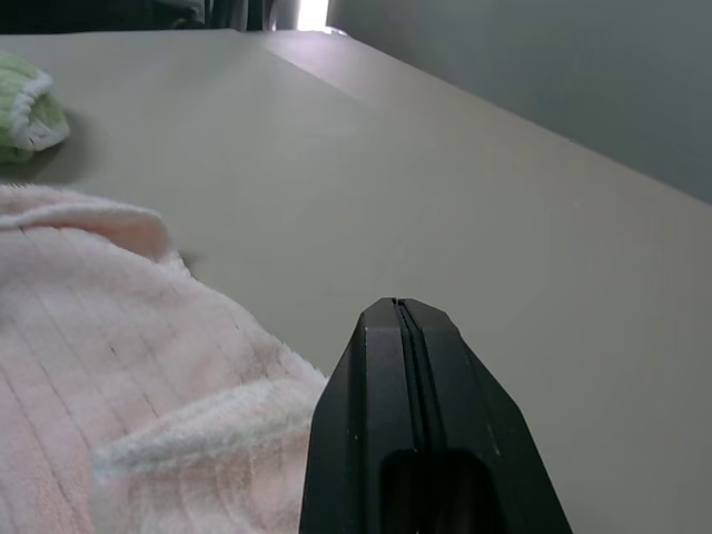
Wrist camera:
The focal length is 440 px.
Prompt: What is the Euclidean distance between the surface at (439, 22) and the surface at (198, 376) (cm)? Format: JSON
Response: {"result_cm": 90.5}

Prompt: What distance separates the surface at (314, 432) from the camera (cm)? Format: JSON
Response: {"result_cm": 6.6}

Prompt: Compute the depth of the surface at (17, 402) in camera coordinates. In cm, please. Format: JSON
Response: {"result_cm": 14.6}

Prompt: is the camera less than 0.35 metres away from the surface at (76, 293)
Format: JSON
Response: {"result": true}

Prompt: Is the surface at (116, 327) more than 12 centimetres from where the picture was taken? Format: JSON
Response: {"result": true}

